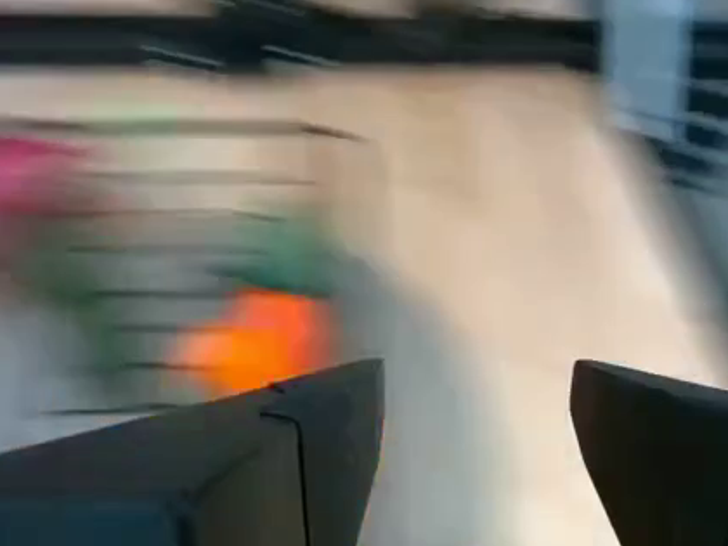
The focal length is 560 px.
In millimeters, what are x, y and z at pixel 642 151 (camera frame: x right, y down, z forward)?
(274, -120, 526)

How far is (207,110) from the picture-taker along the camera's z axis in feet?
1.926

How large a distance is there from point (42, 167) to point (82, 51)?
0.280 meters

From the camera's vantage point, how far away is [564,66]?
2.030 feet

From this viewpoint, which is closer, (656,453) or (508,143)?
(656,453)

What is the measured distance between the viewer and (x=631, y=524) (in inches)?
3.09

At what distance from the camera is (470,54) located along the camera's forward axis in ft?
2.033

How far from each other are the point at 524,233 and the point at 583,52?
0.275 metres

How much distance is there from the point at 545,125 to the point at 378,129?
0.168 meters

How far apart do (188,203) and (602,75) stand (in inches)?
17.95

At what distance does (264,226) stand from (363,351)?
150mm

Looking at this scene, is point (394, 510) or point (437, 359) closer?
point (394, 510)

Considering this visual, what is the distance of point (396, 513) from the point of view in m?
0.321

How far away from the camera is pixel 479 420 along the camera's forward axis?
14.06 inches

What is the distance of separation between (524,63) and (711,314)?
358 mm

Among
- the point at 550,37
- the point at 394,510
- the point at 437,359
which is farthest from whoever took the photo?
the point at 550,37

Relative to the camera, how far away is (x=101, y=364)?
395 mm

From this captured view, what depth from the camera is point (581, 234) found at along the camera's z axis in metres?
0.462

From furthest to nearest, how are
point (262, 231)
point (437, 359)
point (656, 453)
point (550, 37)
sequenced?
point (550, 37) > point (262, 231) > point (437, 359) > point (656, 453)

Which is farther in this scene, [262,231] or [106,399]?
[262,231]

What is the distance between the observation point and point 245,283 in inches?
17.31

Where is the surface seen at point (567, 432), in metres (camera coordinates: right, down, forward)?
(0.133, 0.104, 0.348)

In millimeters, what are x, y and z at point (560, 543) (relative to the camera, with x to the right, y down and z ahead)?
(113, 155, 304)
